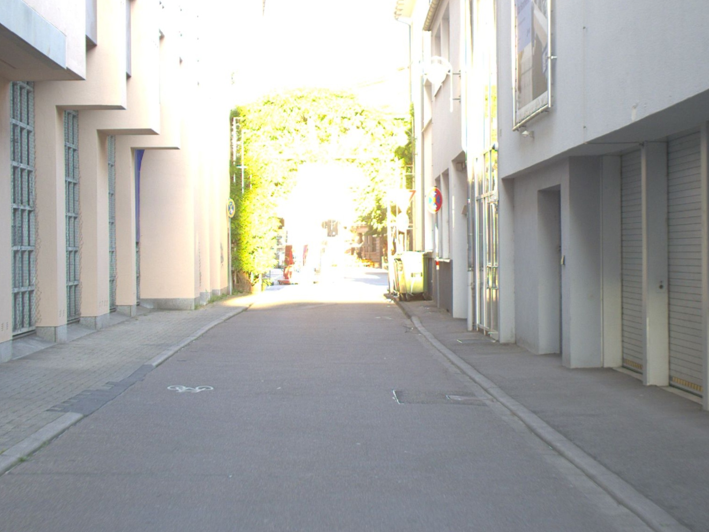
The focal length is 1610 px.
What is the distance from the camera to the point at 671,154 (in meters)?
17.1

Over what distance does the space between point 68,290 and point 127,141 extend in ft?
31.8

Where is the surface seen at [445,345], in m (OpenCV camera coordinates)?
(1.48, 1.29, 26.24)

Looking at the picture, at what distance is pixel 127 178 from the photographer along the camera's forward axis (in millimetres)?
33889

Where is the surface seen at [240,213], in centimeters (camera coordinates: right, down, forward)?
(-360, -167, 5068)

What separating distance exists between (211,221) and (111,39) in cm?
1449

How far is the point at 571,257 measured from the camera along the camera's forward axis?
22.6 m

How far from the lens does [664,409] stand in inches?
584

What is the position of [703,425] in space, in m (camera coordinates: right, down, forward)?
(2.91, 1.32, 13.38)

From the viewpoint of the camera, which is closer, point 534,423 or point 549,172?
point 534,423

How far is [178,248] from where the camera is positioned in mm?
38728

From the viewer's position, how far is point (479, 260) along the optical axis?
113 feet

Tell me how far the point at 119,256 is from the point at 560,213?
10265 mm

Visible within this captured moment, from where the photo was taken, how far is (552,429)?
13921mm

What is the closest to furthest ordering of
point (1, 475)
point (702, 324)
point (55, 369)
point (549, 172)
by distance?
point (1, 475)
point (702, 324)
point (55, 369)
point (549, 172)

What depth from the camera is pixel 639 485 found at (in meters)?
10.5

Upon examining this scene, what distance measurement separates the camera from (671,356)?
17082 millimetres

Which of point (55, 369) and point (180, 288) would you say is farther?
point (180, 288)

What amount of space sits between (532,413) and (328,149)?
1552 inches

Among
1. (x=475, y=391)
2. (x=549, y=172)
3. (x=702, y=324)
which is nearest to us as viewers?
(x=702, y=324)

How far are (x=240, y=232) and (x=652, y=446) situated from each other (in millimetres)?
39131

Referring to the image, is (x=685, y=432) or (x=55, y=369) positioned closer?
(x=685, y=432)

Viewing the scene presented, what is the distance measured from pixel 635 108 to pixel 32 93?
11.0m
